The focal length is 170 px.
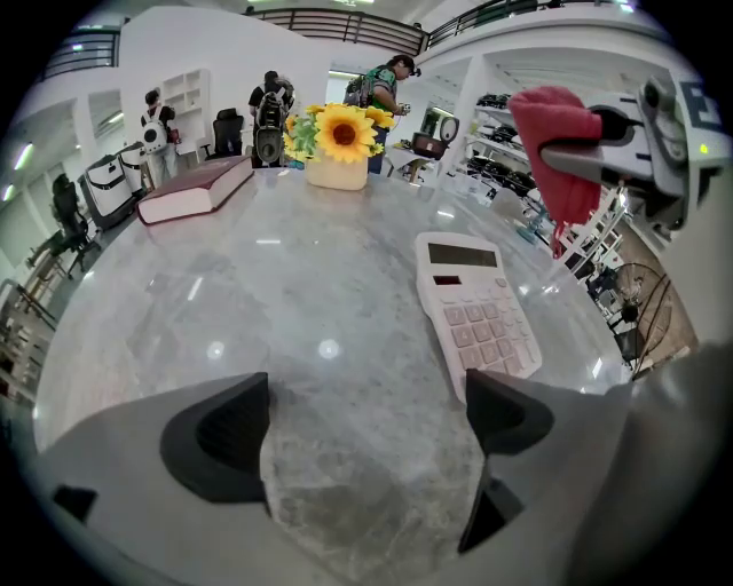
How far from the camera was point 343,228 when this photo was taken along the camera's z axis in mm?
214

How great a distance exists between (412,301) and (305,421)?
12.5 cm

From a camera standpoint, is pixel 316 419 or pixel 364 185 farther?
pixel 364 185

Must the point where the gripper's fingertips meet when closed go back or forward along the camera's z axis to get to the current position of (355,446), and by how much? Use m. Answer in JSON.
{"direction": "back", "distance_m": 0.032}

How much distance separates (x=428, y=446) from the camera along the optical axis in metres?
0.082

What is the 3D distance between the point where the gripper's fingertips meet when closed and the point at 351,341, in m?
0.030

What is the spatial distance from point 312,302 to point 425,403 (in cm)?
11.1

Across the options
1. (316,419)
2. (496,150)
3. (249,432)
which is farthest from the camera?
(496,150)

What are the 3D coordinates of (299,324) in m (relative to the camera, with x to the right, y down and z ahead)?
(-0.052, 0.024, 0.120)

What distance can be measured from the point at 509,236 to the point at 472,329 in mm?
414

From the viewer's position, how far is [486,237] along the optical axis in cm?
31.1

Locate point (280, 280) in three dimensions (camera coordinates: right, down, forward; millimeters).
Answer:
(-79, -9, 141)

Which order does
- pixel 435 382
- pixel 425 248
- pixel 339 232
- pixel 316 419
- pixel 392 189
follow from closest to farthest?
pixel 316 419, pixel 435 382, pixel 425 248, pixel 339 232, pixel 392 189

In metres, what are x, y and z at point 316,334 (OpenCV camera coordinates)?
(-0.038, 0.031, 0.118)

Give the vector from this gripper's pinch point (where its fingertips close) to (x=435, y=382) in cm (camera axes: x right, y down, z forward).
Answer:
(3.9, 1.2, 0.1)

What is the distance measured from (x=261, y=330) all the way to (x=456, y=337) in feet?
0.463

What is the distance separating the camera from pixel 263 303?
12.4 centimetres

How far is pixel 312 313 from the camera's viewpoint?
0.421ft

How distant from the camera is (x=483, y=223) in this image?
0.371 m

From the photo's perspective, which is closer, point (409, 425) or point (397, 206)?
point (409, 425)

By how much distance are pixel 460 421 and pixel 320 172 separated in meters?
0.394

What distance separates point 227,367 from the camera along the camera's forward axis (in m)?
0.088

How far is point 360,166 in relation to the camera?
28.4 cm

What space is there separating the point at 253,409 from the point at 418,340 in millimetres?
120

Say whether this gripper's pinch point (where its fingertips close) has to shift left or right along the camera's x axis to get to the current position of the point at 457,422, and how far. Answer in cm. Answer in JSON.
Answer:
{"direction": "right", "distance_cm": 5.1}

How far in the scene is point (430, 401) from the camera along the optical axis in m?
0.102

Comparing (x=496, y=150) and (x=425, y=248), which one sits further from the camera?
(x=496, y=150)
